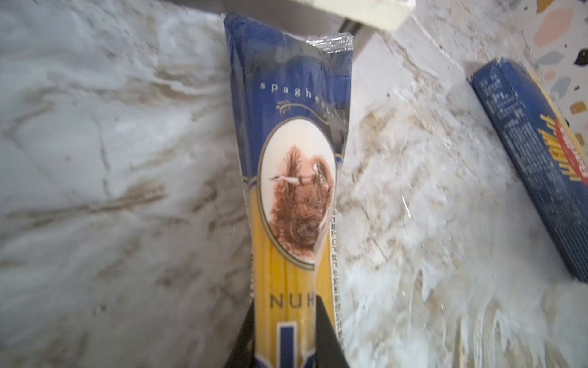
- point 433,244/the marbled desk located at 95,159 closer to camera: The marbled desk located at 95,159.
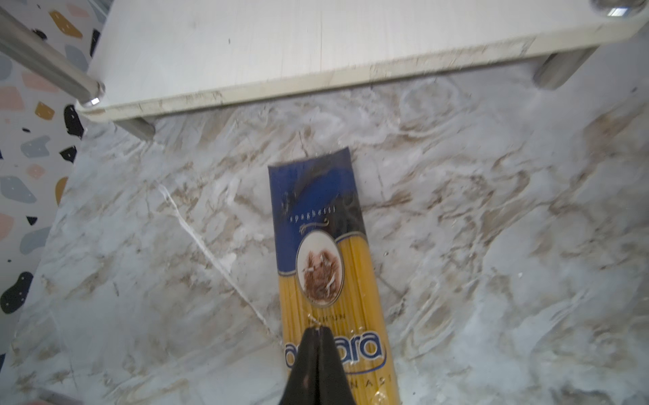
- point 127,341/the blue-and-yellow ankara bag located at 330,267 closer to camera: The blue-and-yellow ankara bag located at 330,267.
